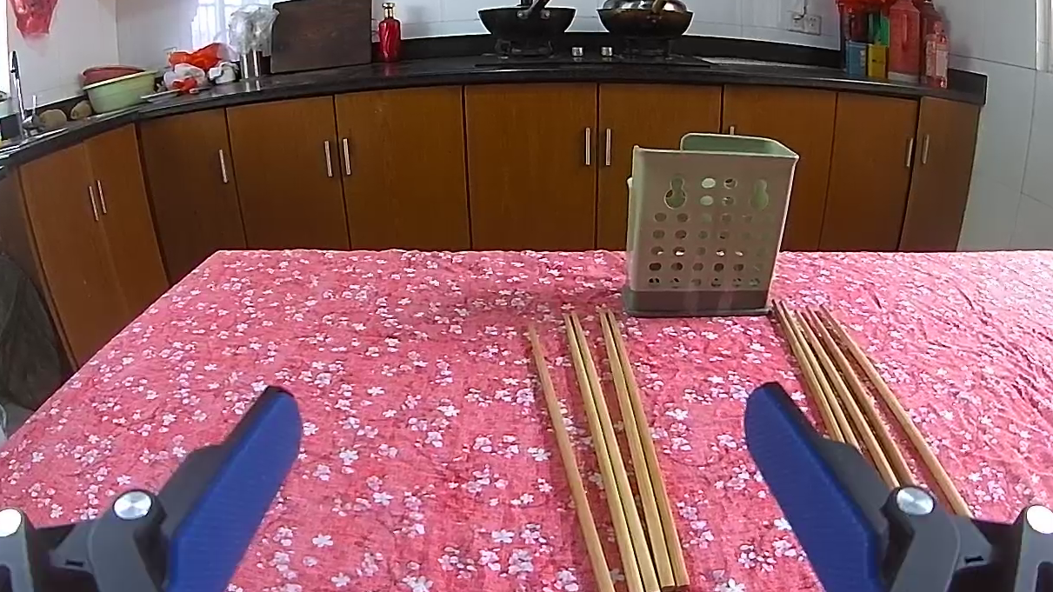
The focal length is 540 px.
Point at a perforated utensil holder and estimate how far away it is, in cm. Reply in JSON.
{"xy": [709, 207], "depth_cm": 39.4}
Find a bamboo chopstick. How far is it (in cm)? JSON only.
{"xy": [549, 391], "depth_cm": 33.9}
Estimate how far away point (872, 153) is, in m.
1.504
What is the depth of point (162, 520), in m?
0.060
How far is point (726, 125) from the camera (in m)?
1.478
